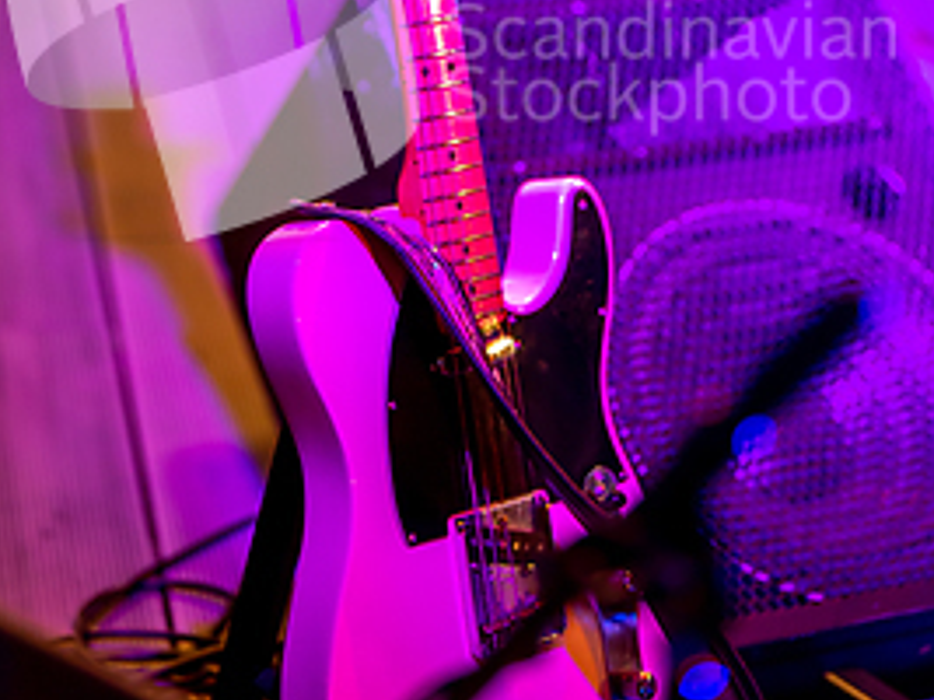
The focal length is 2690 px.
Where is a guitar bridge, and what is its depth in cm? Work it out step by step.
Location: (505, 565)
Opposite edges: (491, 652), (512, 498)
Size in pixels = √((512 − 491)² + (652 − 498)²) = 155 px
Real size ≈ 9.2 cm
Depth = focal length × real size / size in pixels = 2690 × 9.2 / 155 = 159.7 cm
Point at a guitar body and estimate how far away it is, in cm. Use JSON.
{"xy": [418, 579], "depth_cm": 156.7}
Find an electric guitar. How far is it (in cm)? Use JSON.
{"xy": [362, 327], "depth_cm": 157.4}
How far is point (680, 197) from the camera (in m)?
1.864
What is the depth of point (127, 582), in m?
1.935
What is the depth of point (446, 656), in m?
1.566
